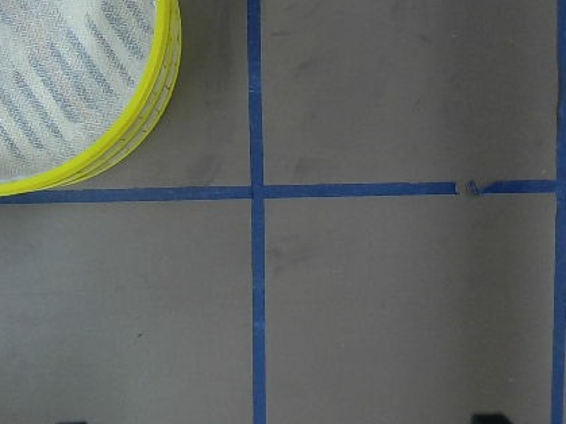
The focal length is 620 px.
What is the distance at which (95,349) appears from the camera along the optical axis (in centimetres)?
47.7

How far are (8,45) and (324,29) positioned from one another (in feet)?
0.748

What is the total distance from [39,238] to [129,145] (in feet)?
0.384

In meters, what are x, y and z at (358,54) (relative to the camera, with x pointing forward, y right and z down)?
(0.477, 0.057, -0.120)

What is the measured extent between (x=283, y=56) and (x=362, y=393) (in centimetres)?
27.1

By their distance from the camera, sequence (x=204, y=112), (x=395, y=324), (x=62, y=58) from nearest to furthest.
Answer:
(x=62, y=58)
(x=204, y=112)
(x=395, y=324)

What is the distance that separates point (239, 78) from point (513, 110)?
21.2 centimetres

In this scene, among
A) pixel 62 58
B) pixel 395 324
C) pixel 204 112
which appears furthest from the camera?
pixel 395 324

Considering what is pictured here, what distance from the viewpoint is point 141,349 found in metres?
0.481

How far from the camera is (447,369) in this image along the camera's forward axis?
50.8 centimetres

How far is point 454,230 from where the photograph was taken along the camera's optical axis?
0.498 meters

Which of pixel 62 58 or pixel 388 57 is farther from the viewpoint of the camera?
pixel 388 57

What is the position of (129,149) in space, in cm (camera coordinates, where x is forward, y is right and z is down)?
(43.5, -10.9, -4.5)

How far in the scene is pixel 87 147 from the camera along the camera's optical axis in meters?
0.378

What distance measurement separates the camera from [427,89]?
1.592ft

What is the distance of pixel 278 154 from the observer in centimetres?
47.8

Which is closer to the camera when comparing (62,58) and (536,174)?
(62,58)

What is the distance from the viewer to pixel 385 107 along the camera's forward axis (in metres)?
0.483

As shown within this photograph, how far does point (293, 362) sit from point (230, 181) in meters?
0.150

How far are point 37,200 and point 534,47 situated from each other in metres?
0.397

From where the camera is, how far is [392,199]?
1.609 feet

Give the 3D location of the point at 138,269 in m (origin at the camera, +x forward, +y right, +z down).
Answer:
(0.475, -0.111, 0.044)
